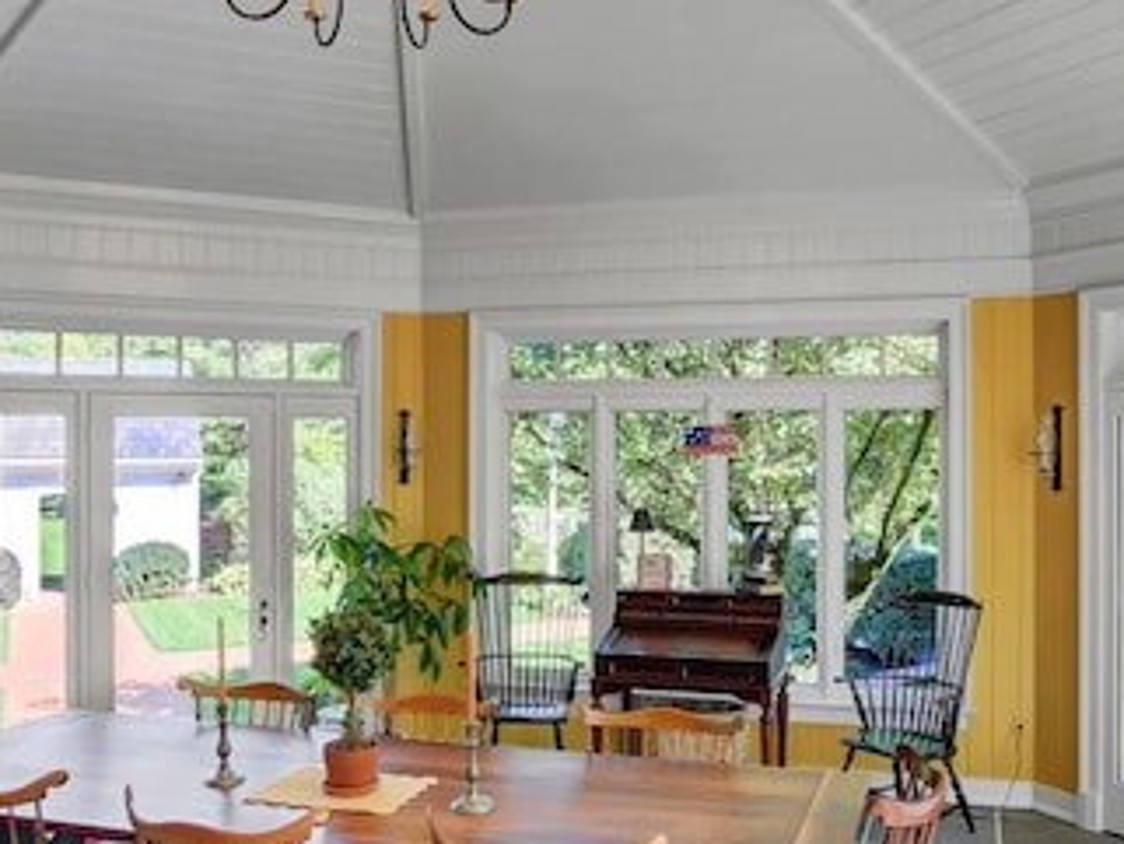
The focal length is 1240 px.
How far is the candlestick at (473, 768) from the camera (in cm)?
354.1
